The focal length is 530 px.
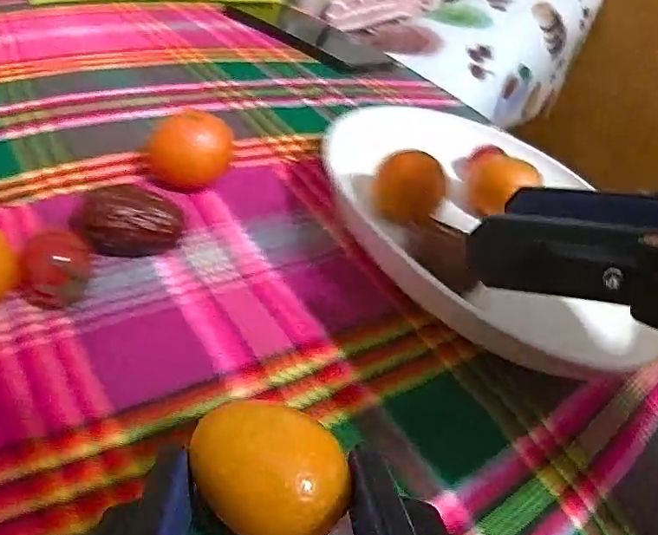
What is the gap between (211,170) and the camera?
215mm

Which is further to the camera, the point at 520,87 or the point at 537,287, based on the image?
the point at 520,87

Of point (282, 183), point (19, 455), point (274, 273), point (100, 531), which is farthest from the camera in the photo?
point (282, 183)

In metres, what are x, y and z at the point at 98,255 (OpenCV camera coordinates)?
(-0.083, -0.006, 0.181)

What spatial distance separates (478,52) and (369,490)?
61.1cm

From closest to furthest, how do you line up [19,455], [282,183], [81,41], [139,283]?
[19,455], [139,283], [282,183], [81,41]

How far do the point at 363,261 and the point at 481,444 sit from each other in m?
0.090

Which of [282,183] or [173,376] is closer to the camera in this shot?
[173,376]

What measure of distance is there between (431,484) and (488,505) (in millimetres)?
21

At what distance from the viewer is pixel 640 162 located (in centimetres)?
89.0

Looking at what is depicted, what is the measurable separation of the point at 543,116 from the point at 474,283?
963 millimetres

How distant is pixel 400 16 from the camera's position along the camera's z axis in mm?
744

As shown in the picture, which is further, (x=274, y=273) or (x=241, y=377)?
(x=274, y=273)

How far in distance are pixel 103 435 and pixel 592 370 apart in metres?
0.164

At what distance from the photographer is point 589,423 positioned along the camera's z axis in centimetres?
19.1

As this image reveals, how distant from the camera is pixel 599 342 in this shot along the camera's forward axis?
22.6cm

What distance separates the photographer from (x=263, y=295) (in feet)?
0.626

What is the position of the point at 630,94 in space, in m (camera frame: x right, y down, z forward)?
(0.580, -0.337, 0.868)

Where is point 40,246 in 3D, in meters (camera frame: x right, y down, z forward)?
(-0.088, -0.008, 0.148)

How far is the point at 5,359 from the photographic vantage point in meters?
0.137

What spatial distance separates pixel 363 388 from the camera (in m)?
0.172

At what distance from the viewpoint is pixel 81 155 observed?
0.738 ft

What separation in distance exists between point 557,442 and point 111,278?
17.2 centimetres
